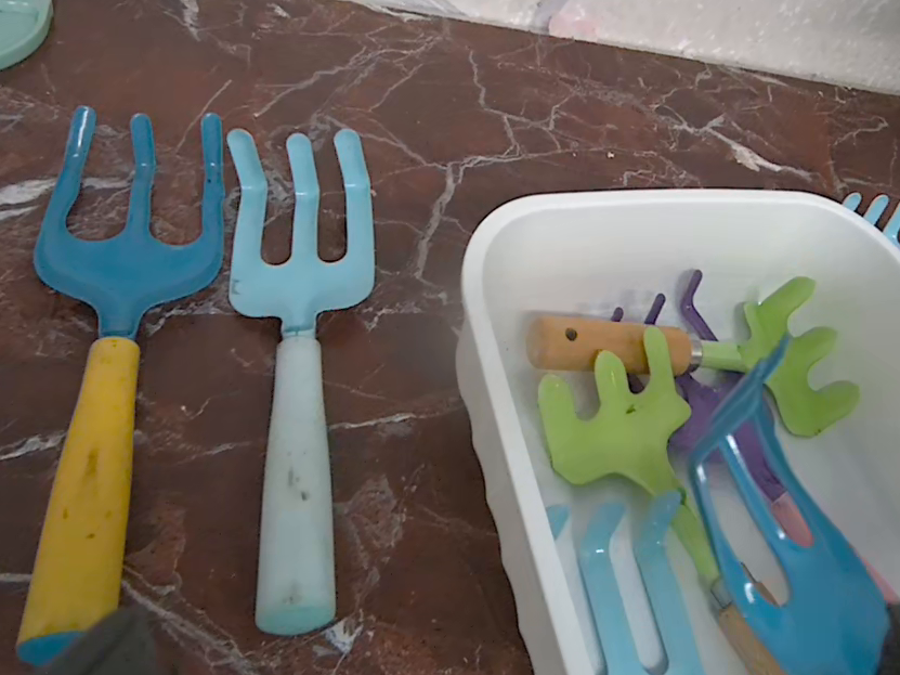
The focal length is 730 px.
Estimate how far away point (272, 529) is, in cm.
24.9
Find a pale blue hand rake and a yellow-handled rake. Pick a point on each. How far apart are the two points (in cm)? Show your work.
Pale blue hand rake: pixel (299, 287), depth ≈ 32.2 cm
Yellow-handled rake: pixel (126, 274), depth ≈ 30.0 cm
Gap in the image plane ≈ 6.5 cm
Depth gap = 32.2 - 30.0 = 2.2 cm
Straight-line distance = √(gap in the image plane² + depth gap²) = √(6.5² + 2.2²) = 6.9 cm
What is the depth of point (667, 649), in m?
0.280
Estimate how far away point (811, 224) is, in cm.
38.3
